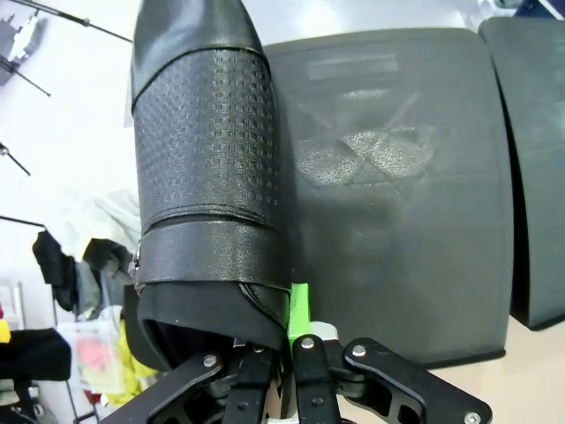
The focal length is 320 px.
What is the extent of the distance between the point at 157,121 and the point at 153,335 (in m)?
0.089

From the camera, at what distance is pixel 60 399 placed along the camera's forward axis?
1483 mm

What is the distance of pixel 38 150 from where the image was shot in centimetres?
170.4

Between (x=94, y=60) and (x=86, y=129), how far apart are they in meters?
0.548

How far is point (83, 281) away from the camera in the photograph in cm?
124.7

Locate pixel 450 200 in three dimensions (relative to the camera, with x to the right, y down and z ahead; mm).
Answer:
(110, -11, 196)

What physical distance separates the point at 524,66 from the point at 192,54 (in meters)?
0.235

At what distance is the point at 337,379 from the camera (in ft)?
0.328

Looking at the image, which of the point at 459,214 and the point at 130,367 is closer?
the point at 459,214

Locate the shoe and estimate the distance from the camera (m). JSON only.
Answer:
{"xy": [207, 169], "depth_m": 0.115}

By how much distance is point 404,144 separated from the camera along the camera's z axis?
19.8cm

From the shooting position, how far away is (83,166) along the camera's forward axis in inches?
22.83

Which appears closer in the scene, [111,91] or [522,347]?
[522,347]

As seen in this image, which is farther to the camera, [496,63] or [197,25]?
[496,63]

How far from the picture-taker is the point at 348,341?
0.713 ft

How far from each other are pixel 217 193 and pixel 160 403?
2.94 inches

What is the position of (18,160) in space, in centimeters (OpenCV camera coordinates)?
(-201.9, -42.7, 177.3)

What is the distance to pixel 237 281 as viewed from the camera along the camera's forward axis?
0.351 ft
